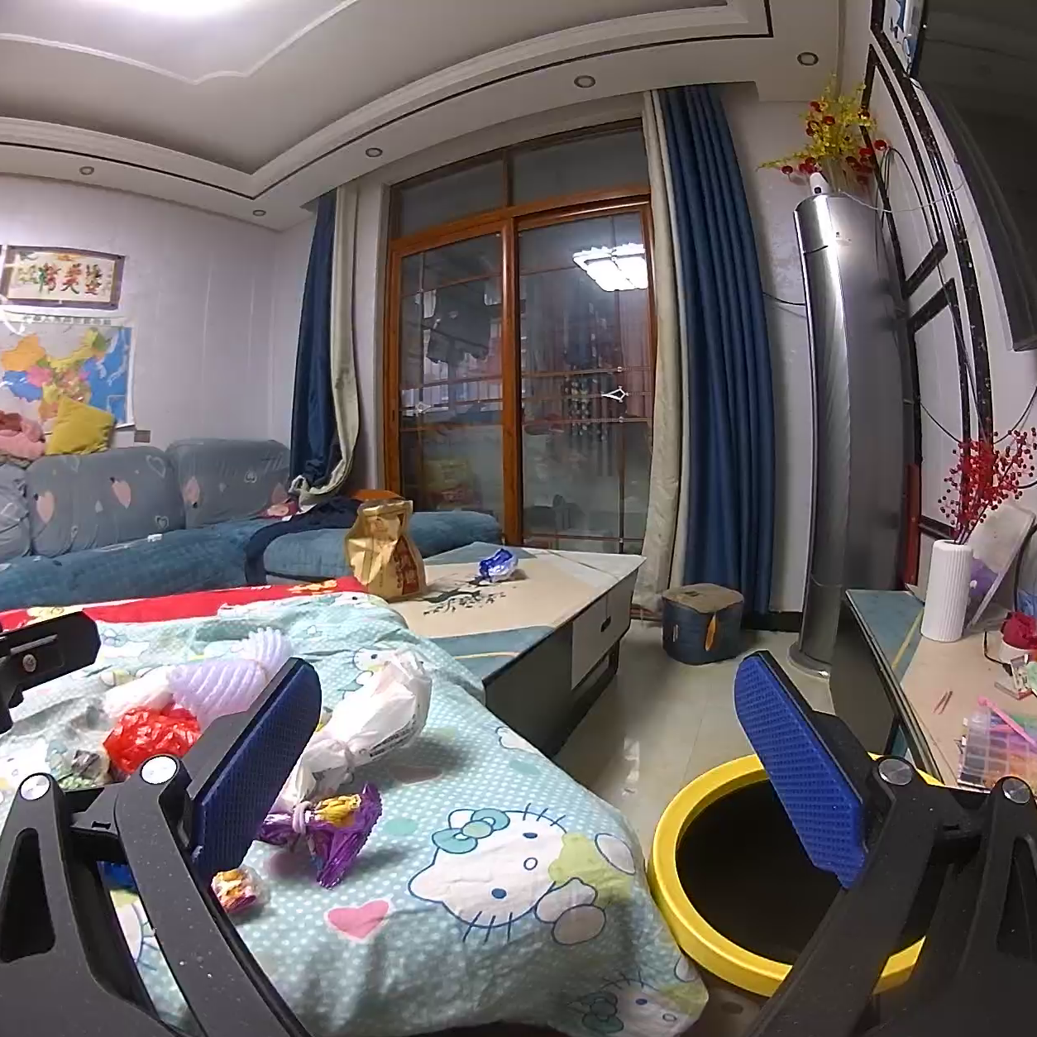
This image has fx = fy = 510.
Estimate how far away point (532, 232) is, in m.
2.565
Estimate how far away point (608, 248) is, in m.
2.411
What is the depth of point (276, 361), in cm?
333.6
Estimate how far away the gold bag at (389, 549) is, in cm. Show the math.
True size: about 17.8 cm
Edges: (347, 558), (414, 545)
Size in the image = sqrt((414 - 347)^2 + (558 - 545)^2) = 68 px
Distance from the camera = focal length * true size / size in the image = 510 * 17.8 / 68 = 133.5 cm
